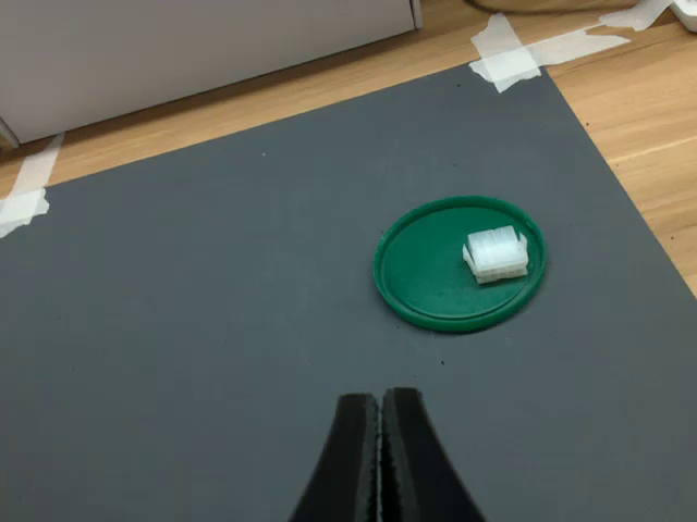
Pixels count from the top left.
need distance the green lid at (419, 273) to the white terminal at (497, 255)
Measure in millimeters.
Close to 40mm.
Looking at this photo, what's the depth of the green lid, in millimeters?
I'd say 335mm.
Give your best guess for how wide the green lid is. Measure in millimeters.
That'd be about 85mm.
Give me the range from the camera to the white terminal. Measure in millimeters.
That's 317mm.
